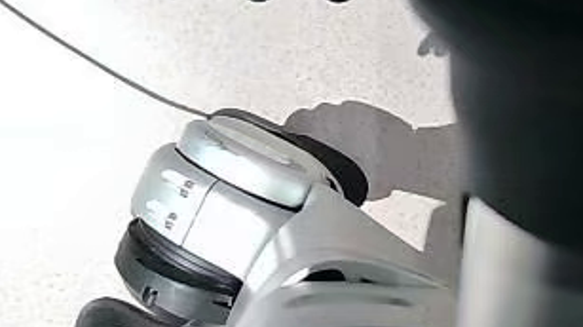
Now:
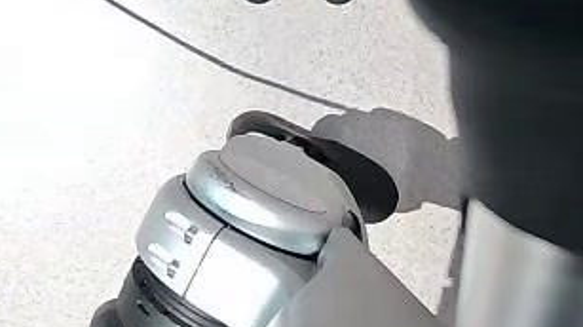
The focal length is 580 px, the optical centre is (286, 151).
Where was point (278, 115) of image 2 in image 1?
[250, 111]
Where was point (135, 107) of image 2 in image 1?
[110, 110]
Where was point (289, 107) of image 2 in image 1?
[260, 104]
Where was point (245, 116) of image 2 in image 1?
[219, 115]
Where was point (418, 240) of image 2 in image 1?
[390, 228]
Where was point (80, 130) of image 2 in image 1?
[56, 135]
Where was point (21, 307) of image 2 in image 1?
[2, 314]
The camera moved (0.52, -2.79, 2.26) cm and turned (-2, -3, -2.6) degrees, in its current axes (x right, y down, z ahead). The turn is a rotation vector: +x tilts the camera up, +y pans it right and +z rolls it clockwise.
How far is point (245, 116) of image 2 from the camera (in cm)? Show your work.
In image 1: (219, 115)
Lens distortion: small
With the camera's turn undone = (219, 115) rotated by (2, 3, 2.6) degrees = (252, 93)
Shift in y = 93 - 116 = -23 px
Pixels from centre = 93 - 151 = -58 px
Depth = (focal length * move down - pixels from centre * move ahead) / shift = (580 * (-2.79) - (-58) * 2.26) / (-23) = (-1618.2 - (-131.08)) / (-23) = -1487.12 / (-23) = 64.7 cm
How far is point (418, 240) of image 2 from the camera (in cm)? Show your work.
In image 1: (390, 228)
Lens distortion: small
With the camera's turn undone = (390, 228) rotated by (2, 3, 2.6) degrees = (418, 214)
Shift in y = 214 - 240 = -26 px
Pixels from centre = 214 - 151 = 63 px
Depth = (focal length * move down - pixels from centre * move ahead) / shift = (580 * (-2.79) - 63 * 2.26) / (-26) = (-1618.2 - 142.38) / (-26) = -1760.58 / (-26) = 67.7 cm
